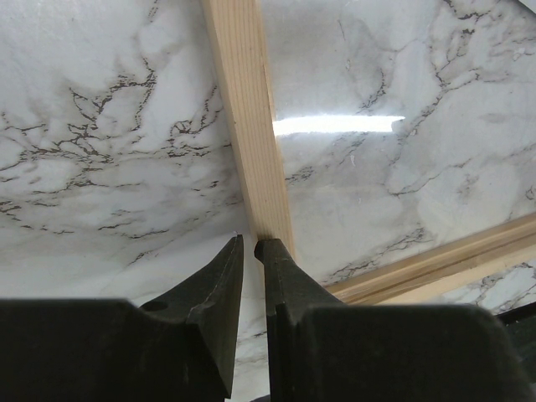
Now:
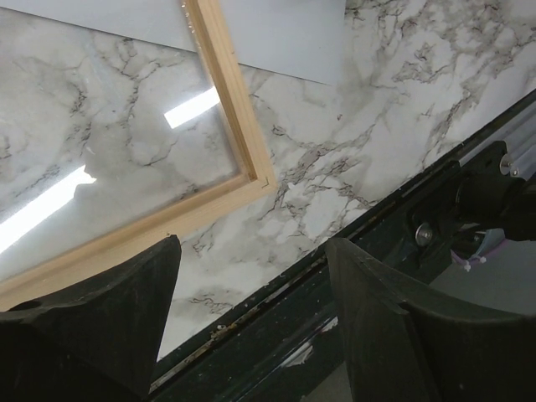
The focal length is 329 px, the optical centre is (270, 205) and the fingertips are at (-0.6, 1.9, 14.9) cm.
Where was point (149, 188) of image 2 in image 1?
[381, 221]
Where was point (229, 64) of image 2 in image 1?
out of view
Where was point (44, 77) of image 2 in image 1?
[358, 52]
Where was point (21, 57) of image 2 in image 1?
[349, 17]
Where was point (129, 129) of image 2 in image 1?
[403, 147]
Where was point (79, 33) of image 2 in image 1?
[425, 4]
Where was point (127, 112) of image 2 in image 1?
[413, 126]
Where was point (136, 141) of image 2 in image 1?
[401, 164]
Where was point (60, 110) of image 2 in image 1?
[351, 100]
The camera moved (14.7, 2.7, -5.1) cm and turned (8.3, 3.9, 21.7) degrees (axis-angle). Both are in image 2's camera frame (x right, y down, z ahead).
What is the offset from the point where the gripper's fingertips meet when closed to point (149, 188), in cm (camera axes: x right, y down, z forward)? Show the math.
Same point in image 1: (381, 221)
Lens distortion: small
Without the rotation = (381, 221) rotated by (-8.3, -3.9, -21.7) degrees = (365, 230)
Disparity in x = 365 − 149 = 216 px
Pixels from centre = 365 − 270 = 95 px
Depth = (focal length × move right − pixels from centre × move ahead) / disparity = (329 × 14.7 − 95 × (-5.1)) / 216 = (4836.3 − (-484.5)) / 216 = 5320.8 / 216 = 24.6 cm
Right of the camera = (x − centre x) × depth / focal length = (149 − 270) × 24.6 / 329 = -9.0 cm
Down from the camera = (y − centre y) × depth / focal length = (188 − 205) × 24.6 / 329 = -1.3 cm
Offset = (right, down, depth) − fingertips = (-9.0, -1.3, 24.6) − (-0.6, 1.9, 14.9) = (-8.4, -3.2, 9.7) cm
Between the fingers? no
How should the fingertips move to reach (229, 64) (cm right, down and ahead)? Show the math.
Same point in image 1: out of view, so can't triangulate
Depth by eye ≈ 23.3 cm
Right of the camera = (x − centre x) × depth / focal length = (229 − 270) × 23.3 / 329 = -2.9 cm
Down from the camera = (y − centre y) × depth / focal length = (64 − 205) × 23.3 / 329 = -10.0 cm
Offset = (right, down, depth) − fingertips = (-2.9, -10.0, 23.3) − (-0.6, 1.9, 14.9) = (-2.3, -11.9, 8.4) cm
Between the fingers? no
